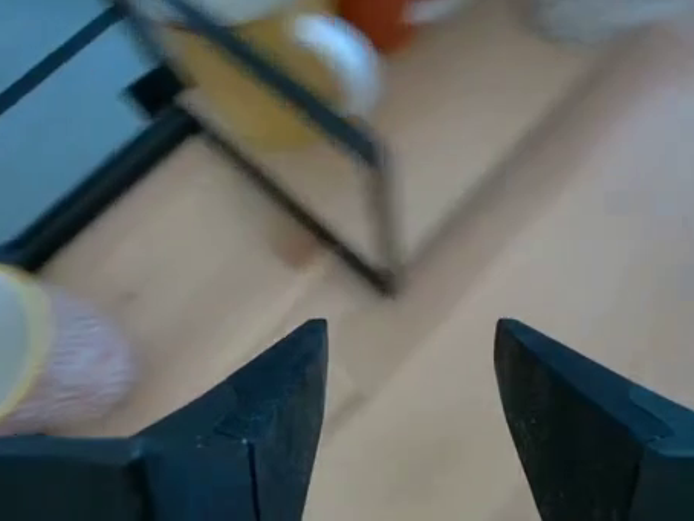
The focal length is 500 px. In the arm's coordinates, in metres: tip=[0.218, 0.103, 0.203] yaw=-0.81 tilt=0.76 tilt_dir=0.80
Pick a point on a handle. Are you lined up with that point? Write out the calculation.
Handle: pixel (323, 32)
Spot straight below the gripper: (395, 420)
Offset right in the image ≈ -0.030 m
Offset up in the image ≈ 0.151 m
Image right, in the arm's axes = (cos(yaw), sin(yaw)) = (cos(-0.81), sin(-0.81)) = (0.689, -0.724)
Image up, in the arm's axes = (-sin(yaw), cos(yaw)) = (0.724, 0.689)
Move = offset right × image right + offset up × image up = -0.030 × (0.689, -0.724) + 0.151 × (0.724, 0.689) = (0.089, 0.126) m
New position = tip + move = (0.218, 0.103) + (0.089, 0.126) = (0.307, 0.229) m
Length of the move = √(0.089² + 0.126²) = 0.154 m
Lined up (within 0.02 m)? 0.154 ≥ 0.02, so no
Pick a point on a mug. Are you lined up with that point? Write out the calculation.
Mug: pixel (3, 361)
Spot straight below the gripper: (395, 420)
Offset right in the image ≈ -0.180 m
Offset up in the image ≈ 0.017 m
Image right, in the arm's axes = (cos(yaw), sin(yaw)) = (cos(-0.81), sin(-0.81)) = (0.689, -0.724)
Image up, in the arm's axes = (-sin(yaw), cos(yaw)) = (0.724, 0.689)
Move = offset right × image right + offset up × image up = -0.180 × (0.689, -0.724) + 0.017 × (0.724, 0.689) = (-0.112, 0.142) m
New position = tip + move = (0.218, 0.103) + (-0.112, 0.142) = (0.106, 0.245) m
Length of the move = √((-0.112)² + 0.142²) = 0.181 m
Lined up (within 0.02 m)? 0.181 ≥ 0.02, so no
